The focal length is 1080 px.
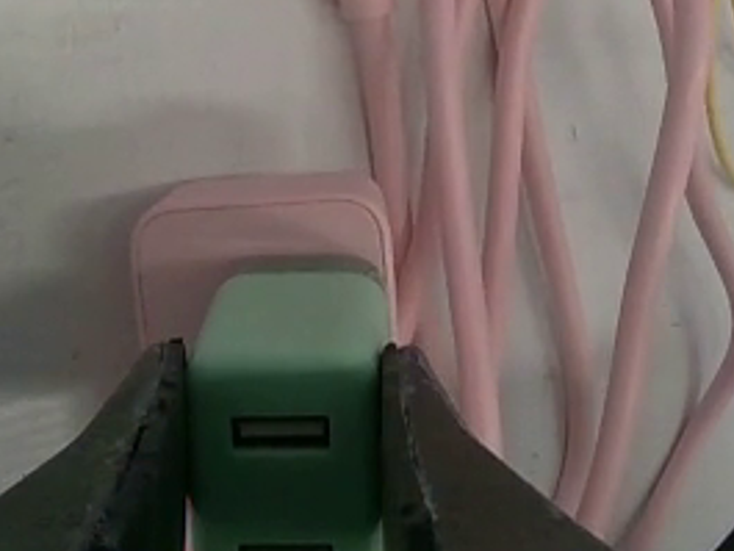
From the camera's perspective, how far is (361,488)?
139 mm

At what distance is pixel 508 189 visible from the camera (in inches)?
9.81

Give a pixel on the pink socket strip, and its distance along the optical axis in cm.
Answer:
[261,233], 17.0 cm

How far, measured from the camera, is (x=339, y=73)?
0.741ft

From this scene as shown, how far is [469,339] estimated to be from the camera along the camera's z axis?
0.24 meters

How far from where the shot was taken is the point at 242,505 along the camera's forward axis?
0.455 ft

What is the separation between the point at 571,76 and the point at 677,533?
0.16 m

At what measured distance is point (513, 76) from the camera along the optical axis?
24.3 cm

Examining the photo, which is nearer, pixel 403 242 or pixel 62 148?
pixel 62 148

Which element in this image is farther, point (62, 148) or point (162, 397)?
point (62, 148)

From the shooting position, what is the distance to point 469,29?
24.7 cm

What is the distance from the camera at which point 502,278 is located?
25.6 centimetres

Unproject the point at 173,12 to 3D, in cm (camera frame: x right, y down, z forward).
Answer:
(-3.6, -4.9, 19.7)

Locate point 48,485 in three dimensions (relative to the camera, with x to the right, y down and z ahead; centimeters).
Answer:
(-2.8, 1.8, 9.7)

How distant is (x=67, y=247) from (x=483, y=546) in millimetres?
128

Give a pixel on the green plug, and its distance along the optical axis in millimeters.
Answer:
(278, 436), 137 millimeters

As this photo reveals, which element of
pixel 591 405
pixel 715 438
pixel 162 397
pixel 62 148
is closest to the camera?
pixel 162 397

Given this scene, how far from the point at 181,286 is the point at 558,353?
14.5cm

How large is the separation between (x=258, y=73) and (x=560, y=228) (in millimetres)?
101
